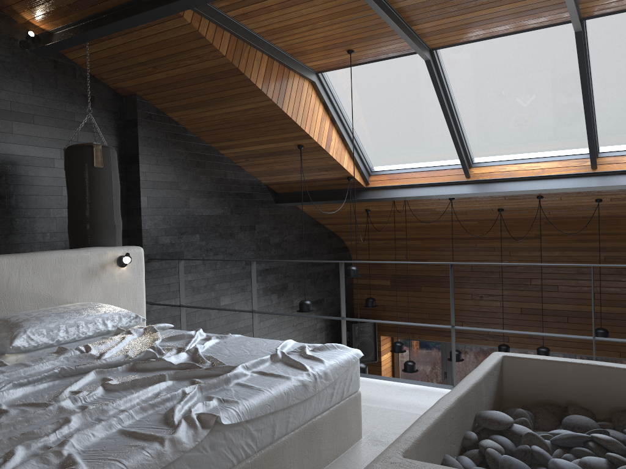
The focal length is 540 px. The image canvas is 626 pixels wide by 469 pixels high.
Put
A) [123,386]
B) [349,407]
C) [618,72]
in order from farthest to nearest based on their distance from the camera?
1. [618,72]
2. [349,407]
3. [123,386]

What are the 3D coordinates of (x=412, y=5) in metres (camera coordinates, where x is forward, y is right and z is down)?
(4.41, 0.81, -1.86)

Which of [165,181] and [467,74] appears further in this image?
[165,181]

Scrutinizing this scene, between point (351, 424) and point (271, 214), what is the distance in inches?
207

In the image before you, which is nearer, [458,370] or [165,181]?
[165,181]

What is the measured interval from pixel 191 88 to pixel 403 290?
5.23 meters

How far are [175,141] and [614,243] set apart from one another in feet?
19.1

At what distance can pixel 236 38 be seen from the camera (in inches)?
190

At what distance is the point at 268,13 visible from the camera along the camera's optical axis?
15.2ft

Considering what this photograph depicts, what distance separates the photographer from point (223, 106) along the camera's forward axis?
5.57 metres

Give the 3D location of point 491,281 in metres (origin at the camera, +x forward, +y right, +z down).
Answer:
(8.34, 2.74, 0.74)

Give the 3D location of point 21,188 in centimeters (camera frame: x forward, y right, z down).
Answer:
(474, -255, -39)

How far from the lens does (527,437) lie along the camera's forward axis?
1.98m

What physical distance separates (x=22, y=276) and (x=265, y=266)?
14.3 feet

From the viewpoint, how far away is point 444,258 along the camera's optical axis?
28.5 ft

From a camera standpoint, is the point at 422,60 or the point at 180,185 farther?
the point at 180,185

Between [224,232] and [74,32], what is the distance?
9.43 ft

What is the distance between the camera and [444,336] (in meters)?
8.76

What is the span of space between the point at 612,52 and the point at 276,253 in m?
4.66

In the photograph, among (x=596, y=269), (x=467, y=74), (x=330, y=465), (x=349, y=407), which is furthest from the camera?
(x=596, y=269)

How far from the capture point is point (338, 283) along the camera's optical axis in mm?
9146

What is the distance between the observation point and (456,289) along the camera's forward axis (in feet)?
28.3

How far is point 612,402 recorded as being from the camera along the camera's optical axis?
2.34m
